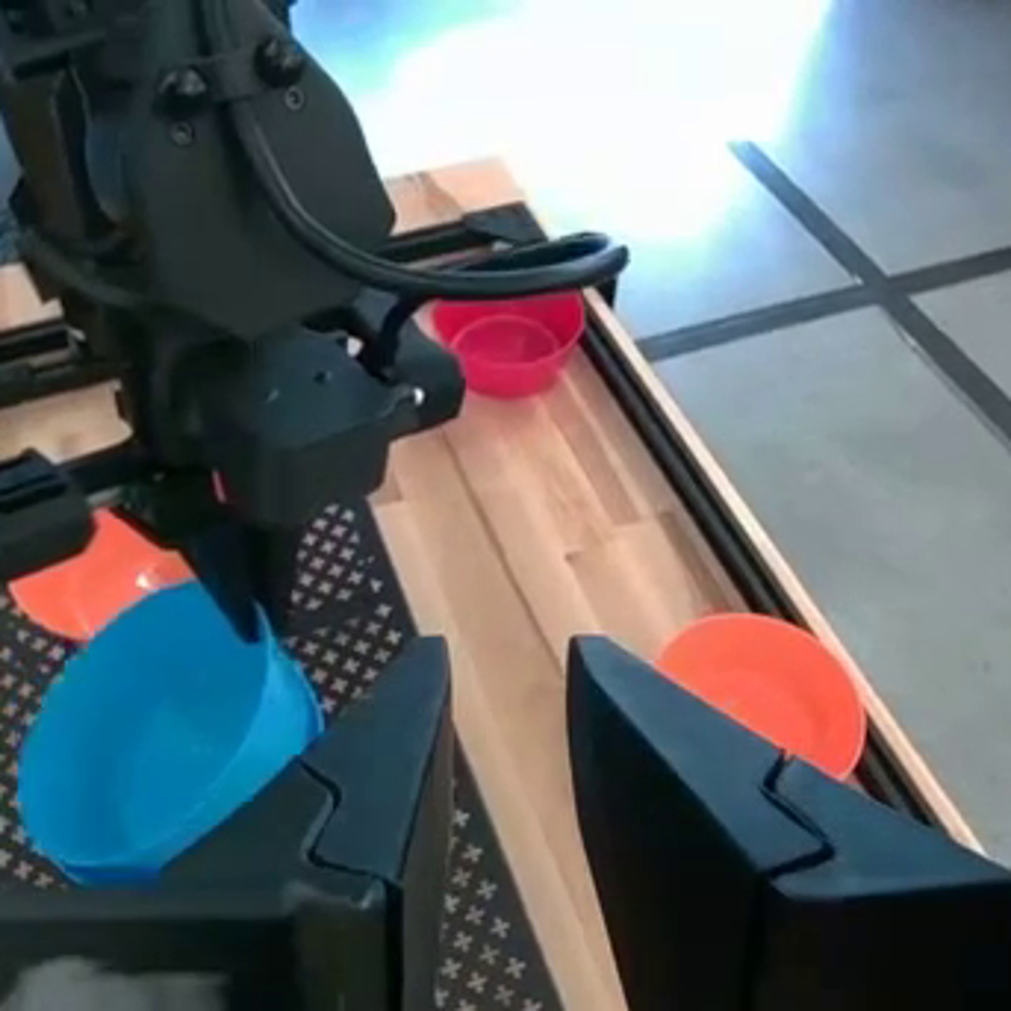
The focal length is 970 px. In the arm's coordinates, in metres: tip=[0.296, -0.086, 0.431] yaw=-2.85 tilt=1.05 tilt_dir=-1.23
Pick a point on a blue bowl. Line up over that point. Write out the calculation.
Blue bowl: pixel (178, 720)
Going straight down, the gripper lands: below the picture
Error right in the picture ≈ -0.147 m
Error up in the picture ≈ 0.147 m
Picture right, in the arm's axes = (cos(yaw), sin(yaw)) = (cos(-2.85), sin(-2.85)) = (-0.958, -0.287)
Picture up, in the arm's axes = (-sin(yaw), cos(yaw)) = (0.287, -0.958)
Move = error right × picture right + error up × picture up = -0.147 × (-0.958, -0.287) + 0.147 × (0.287, -0.958) = (0.183, -0.099) m
Target = tip + move = (0.296, -0.086) + (0.183, -0.099) = (0.479, -0.185) m
Length of the move = √(0.183² + (-0.099)²) = 0.208 m
Lined up before moving (within 0.02 m)? 0.208 ≥ 0.02, so no
